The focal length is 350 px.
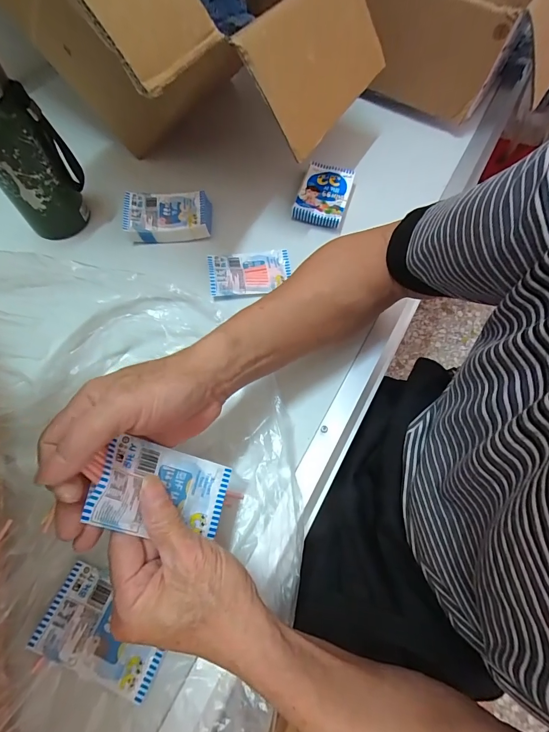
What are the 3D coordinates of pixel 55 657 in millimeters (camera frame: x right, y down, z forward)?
(-175, 233, 282)

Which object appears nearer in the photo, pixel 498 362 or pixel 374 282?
pixel 498 362

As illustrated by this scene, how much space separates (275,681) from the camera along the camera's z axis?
21.8cm

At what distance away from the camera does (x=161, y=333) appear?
405mm

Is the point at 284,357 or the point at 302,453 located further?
the point at 302,453

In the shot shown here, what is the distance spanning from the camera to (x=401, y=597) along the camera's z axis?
1.164ft

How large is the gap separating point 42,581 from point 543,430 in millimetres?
402

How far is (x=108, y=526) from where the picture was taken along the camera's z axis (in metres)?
0.23

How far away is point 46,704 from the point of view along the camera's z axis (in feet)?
0.89

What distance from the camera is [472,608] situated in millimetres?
295

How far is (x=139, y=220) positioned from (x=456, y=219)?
1.234 feet

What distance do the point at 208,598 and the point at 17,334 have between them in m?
0.28

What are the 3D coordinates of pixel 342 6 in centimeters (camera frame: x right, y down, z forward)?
(8.6, -45.6, 44.8)

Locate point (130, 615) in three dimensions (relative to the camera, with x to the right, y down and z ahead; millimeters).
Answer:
(-87, 152, 215)

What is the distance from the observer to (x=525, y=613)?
229mm

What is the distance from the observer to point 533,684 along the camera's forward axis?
0.694 ft

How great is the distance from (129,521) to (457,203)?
33.9 cm

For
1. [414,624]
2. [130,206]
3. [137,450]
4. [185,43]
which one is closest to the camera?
[137,450]

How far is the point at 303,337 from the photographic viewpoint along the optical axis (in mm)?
309

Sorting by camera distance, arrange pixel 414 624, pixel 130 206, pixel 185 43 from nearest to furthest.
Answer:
1. pixel 185 43
2. pixel 414 624
3. pixel 130 206

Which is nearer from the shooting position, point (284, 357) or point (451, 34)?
point (284, 357)

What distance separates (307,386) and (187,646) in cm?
25.4
